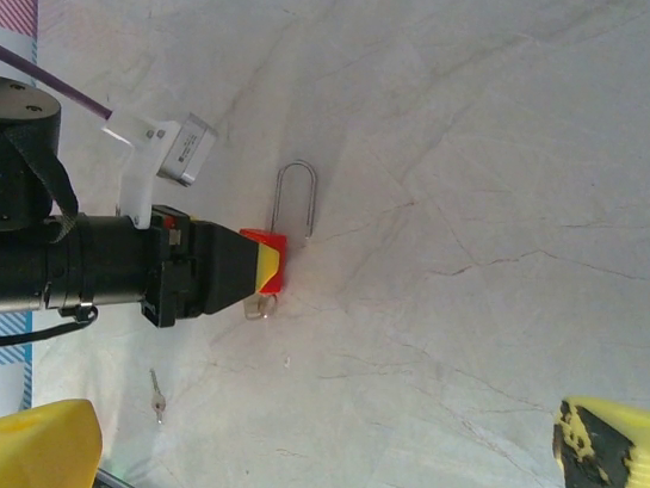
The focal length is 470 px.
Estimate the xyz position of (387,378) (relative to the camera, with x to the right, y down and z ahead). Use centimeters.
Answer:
(4.1, 9.0, 31.2)

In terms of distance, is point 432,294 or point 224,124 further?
point 224,124

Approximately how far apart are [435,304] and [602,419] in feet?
0.703

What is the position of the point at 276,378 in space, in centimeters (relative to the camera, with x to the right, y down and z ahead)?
(-3.9, 10.8, 37.3)

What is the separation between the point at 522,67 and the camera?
0.264 metres

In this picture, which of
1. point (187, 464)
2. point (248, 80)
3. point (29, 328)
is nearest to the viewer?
point (248, 80)

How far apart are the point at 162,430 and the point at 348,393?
0.794 ft

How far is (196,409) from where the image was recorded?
17.15 inches

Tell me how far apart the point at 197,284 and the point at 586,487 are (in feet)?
0.818

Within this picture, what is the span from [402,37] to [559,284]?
186 millimetres

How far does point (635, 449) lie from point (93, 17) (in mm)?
698

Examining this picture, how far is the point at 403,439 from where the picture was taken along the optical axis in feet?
0.994

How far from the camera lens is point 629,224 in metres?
0.231

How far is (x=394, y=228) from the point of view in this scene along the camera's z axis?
1.023ft

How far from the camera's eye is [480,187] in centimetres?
27.7

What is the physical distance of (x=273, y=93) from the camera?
38.5 centimetres

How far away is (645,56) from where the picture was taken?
0.750ft

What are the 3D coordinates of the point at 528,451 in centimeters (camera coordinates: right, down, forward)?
(11.2, 11.4, 25.6)

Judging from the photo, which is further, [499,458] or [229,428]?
[229,428]

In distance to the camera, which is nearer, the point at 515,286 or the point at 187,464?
the point at 515,286

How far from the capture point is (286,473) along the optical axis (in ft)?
1.193

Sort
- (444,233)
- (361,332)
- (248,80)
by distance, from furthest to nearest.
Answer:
(248,80), (361,332), (444,233)

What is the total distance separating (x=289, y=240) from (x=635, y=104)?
0.777ft
